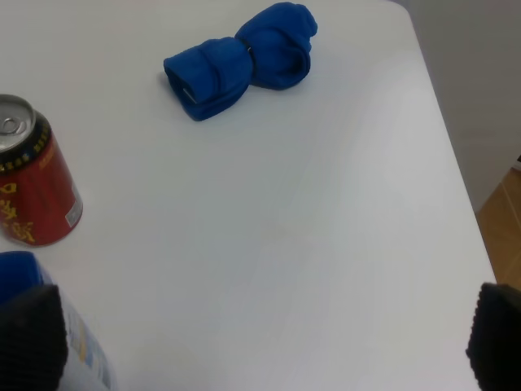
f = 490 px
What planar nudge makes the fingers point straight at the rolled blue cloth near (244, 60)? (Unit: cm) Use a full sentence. The sideways and vertical offset from the gripper's axis to the rolled blue cloth near (244, 60) is 1.7 cm left and 1.4 cm up.
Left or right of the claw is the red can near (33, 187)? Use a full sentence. To bring the tool in line with the red can near (33, 187), nudge it left.
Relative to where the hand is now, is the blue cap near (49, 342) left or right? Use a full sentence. To grasp the blue cap near (49, 342), the jaws have to slide left.
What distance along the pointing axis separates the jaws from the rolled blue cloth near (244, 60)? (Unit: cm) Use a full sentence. The approach-axis offset between the TCP and the rolled blue cloth near (244, 60) is 40.6 cm.
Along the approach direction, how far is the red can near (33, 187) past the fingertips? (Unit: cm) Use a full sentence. The fingertips would draw even with the red can near (33, 187) after a forward move of 22.9 cm.
